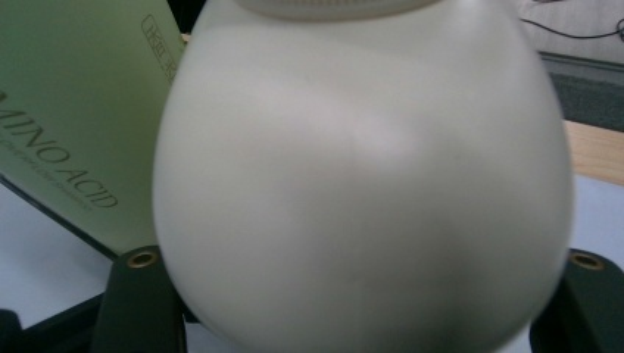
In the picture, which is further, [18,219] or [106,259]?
[18,219]

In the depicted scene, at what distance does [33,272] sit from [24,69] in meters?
0.23

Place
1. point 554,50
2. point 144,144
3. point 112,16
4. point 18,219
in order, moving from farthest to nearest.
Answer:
point 554,50 → point 18,219 → point 144,144 → point 112,16

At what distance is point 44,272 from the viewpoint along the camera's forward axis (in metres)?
0.23

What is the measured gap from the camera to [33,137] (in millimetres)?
88

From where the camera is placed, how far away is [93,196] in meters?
0.11

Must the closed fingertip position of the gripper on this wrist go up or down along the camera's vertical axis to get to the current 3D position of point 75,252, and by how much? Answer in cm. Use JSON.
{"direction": "down", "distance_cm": 5.1}

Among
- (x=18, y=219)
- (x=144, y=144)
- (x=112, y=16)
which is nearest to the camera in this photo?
(x=112, y=16)

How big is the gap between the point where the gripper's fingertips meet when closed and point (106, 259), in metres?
0.20

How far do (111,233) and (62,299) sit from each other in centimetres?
13.8

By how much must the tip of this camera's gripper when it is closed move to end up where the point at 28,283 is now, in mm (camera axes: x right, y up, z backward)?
(-210, -70, -114)

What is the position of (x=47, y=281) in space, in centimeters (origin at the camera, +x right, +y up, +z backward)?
(-18.7, -7.5, -22.5)

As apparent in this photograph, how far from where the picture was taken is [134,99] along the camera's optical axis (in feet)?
0.32

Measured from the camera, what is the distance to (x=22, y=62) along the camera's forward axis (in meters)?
0.08

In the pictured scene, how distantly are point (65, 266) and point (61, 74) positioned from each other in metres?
0.21

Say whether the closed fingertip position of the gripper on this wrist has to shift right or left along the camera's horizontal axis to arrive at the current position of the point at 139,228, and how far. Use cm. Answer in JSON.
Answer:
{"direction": "left", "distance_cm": 7.9}

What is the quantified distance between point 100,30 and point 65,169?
0.04 m

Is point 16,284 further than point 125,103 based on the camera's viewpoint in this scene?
Yes

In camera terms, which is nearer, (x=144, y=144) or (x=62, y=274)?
(x=144, y=144)

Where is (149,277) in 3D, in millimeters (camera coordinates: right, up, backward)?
(-35, -22, -69)

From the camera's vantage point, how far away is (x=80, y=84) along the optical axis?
0.09 meters

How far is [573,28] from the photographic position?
1.37 metres

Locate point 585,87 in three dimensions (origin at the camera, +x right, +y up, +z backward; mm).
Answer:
(998, 323, -1159)

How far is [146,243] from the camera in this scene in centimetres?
12.8

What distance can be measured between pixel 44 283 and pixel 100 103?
0.21 metres

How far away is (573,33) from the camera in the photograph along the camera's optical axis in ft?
4.44

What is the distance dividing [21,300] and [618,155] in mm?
464
